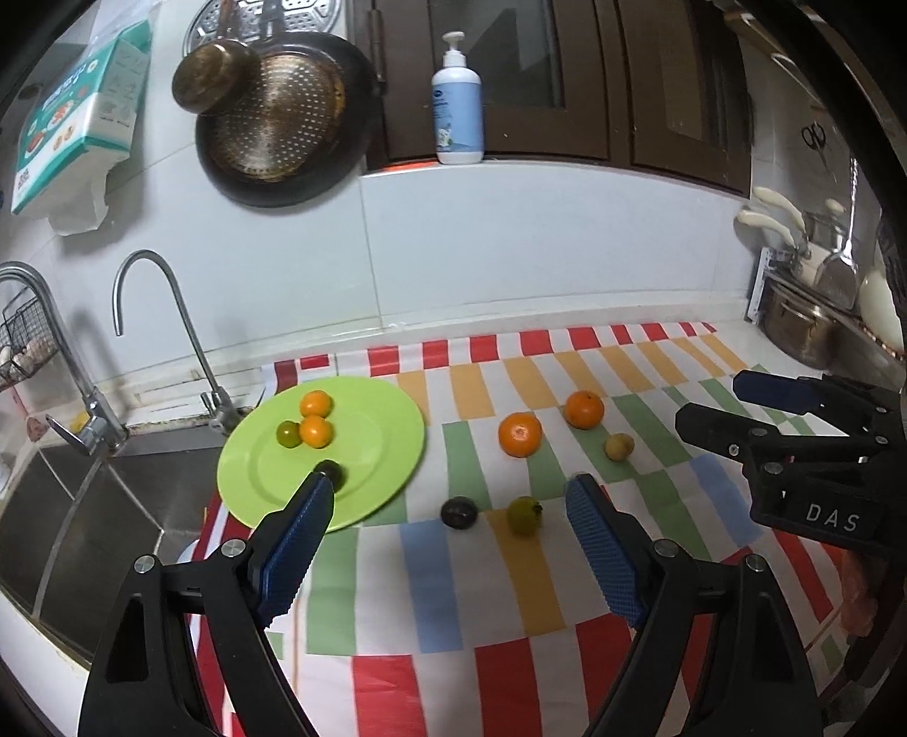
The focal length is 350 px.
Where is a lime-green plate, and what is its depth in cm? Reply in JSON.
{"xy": [379, 426], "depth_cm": 35.0}
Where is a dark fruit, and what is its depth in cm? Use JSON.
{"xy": [458, 513], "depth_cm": 24.4}
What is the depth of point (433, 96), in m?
0.313
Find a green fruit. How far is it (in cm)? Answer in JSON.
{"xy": [524, 513], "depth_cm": 23.6}
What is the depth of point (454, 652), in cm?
17.3
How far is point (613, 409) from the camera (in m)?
0.352
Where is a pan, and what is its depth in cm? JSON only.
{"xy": [300, 126], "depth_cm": 26.1}
